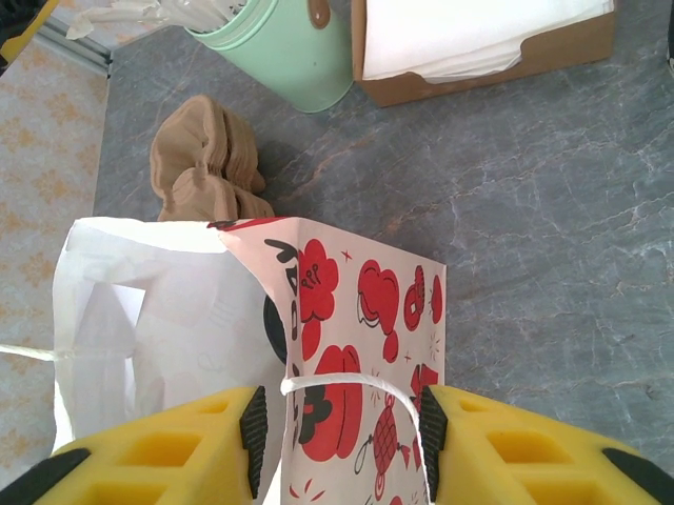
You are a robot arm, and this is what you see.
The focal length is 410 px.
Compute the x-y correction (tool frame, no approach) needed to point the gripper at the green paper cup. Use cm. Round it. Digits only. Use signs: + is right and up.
[-4, 7]
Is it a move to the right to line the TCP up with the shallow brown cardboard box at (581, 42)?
Yes
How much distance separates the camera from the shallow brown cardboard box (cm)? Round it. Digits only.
31
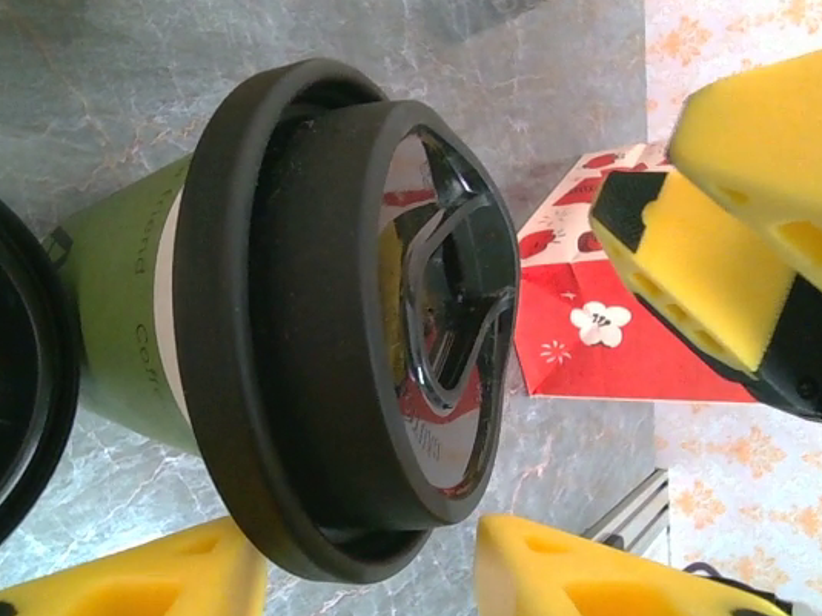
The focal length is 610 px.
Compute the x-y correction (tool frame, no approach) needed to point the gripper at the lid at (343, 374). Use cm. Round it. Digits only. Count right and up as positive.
[0, 3]
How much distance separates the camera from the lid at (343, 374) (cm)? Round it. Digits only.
7
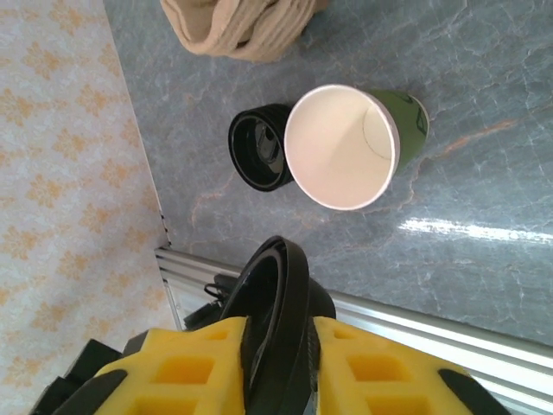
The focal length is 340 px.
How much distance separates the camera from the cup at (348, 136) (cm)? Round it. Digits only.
31
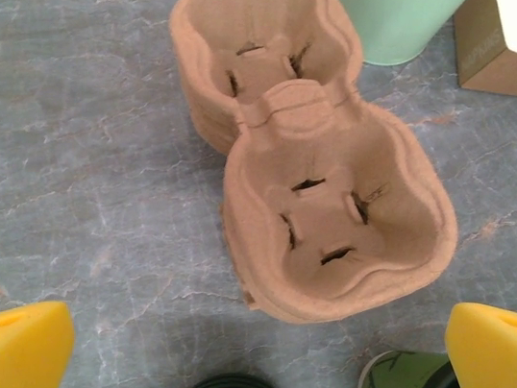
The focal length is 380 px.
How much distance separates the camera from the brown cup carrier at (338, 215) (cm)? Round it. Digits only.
22
